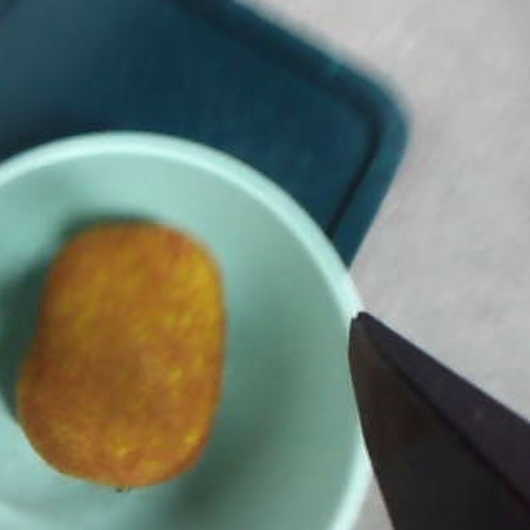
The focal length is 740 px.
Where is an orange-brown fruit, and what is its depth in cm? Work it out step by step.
Location: (125, 354)
Edge pixels: (93, 481), (163, 225)
Size in pixels = sqrt((163 - 93)**2 + (481 - 225)**2) = 265 px
Physical size ~ 7.0 cm
Distance from the camera = focal length * physical size / size in pixels = 740 * 7.0 / 265 = 19.5 cm
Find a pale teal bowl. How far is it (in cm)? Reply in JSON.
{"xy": [293, 306], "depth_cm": 21.1}
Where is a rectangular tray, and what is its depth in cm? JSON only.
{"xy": [97, 43], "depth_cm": 27.9}
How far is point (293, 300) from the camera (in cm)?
21.0
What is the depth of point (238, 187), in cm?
21.3
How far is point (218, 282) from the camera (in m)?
0.21
